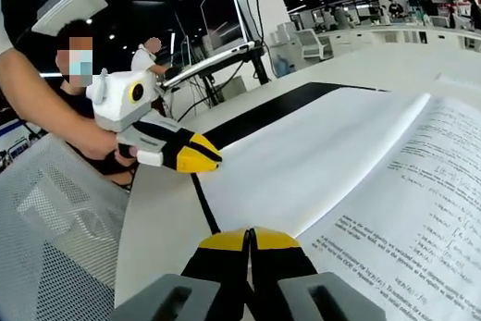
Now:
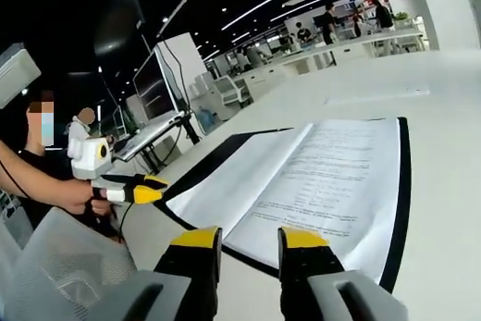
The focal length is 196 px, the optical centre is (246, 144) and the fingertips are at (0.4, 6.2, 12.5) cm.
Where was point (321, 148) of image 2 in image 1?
[455, 140]
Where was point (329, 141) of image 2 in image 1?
[464, 132]
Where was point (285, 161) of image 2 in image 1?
[397, 141]
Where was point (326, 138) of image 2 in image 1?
[457, 125]
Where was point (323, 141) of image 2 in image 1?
[455, 130]
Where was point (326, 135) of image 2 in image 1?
[457, 121]
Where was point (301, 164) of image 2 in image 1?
[427, 158]
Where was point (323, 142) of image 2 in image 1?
[455, 131]
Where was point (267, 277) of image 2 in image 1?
out of view
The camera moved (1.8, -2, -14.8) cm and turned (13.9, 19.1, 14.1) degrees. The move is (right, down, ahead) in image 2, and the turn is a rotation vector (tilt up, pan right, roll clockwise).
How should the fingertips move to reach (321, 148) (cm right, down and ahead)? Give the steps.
Match in image 1: (455, 140)
Lens distortion: too large to triangulate
Estimated depth ≈ 29.9 cm
Right of the camera ≈ 12.1 cm
Down from the camera ≈ 0.6 cm
From the fingertips = (right, down, depth) − fingertips = (12.1, 0.6, 29.9) − (0.4, 6.2, 12.5) = (11.7, -5.6, 17.4) cm
Between the fingers? no
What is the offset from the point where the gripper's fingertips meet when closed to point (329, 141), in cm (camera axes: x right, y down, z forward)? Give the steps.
Match in image 1: (464, 132)
Lens distortion: too large to triangulate
Estimated depth ≈ 30.7 cm
Right of the camera ≈ 14.0 cm
Down from the camera ≈ -0.6 cm
From the fingertips = (right, down, depth) − fingertips = (14.0, -0.6, 30.7) − (0.4, 6.2, 12.5) = (13.6, -6.8, 18.2) cm
Between the fingers? no
